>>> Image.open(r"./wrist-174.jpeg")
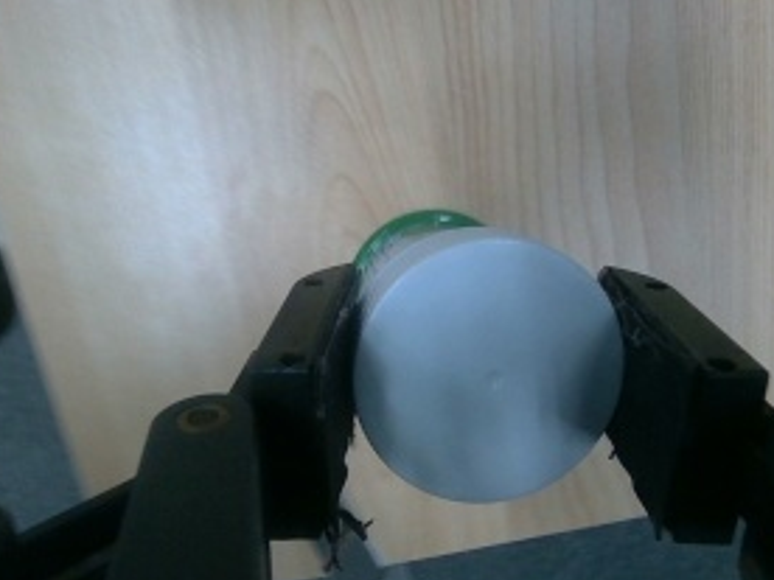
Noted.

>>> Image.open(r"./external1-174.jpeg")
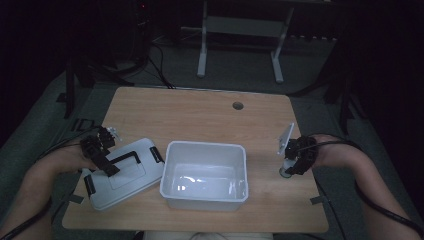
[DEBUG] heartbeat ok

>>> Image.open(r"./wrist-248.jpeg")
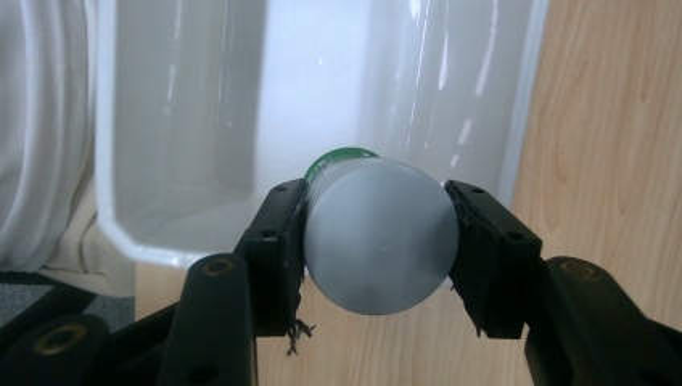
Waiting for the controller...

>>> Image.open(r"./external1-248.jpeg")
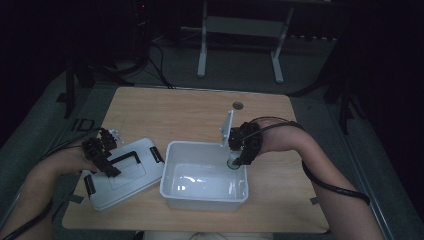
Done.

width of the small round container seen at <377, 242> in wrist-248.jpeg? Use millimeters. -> 39 mm
